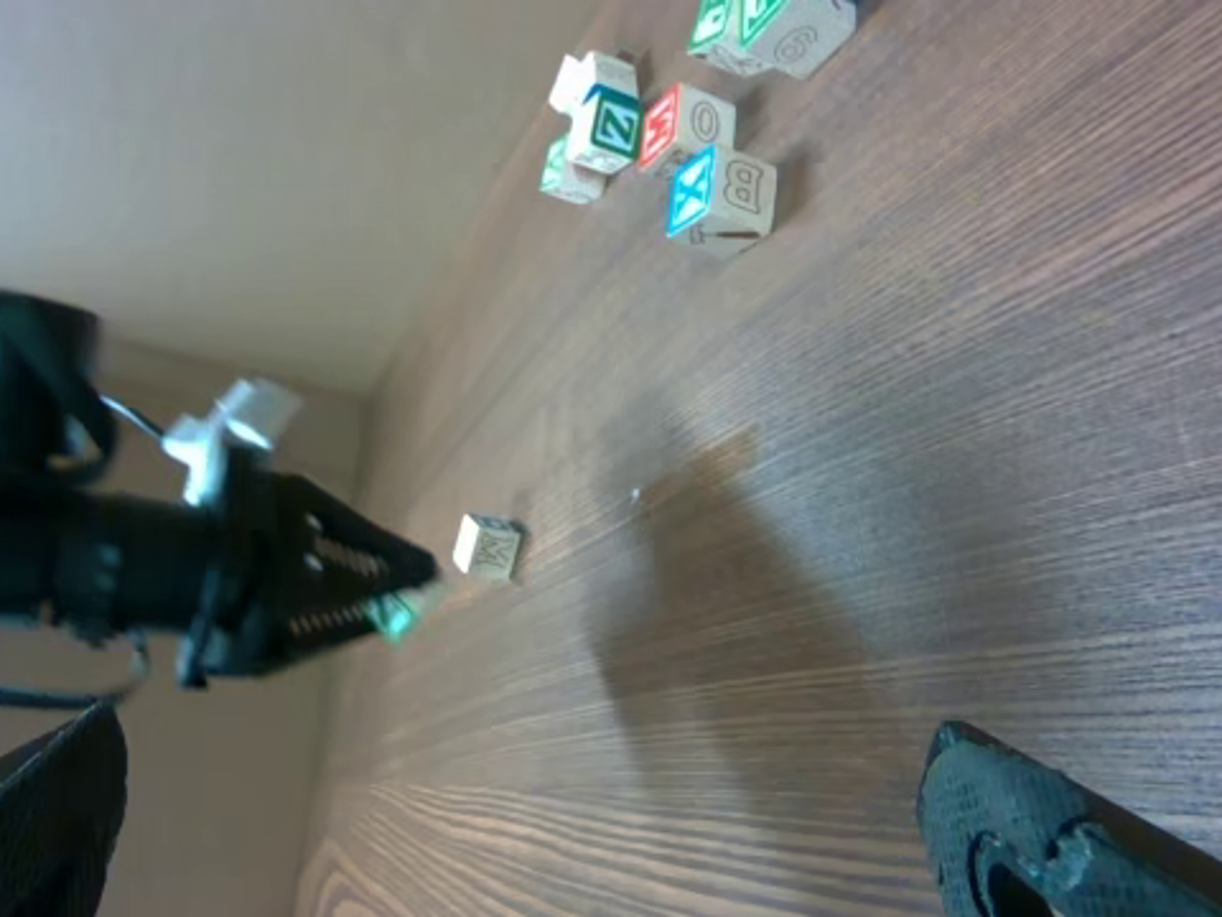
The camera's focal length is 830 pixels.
the blue-faced cube located at (721, 199) grip opening	1.7 inches.
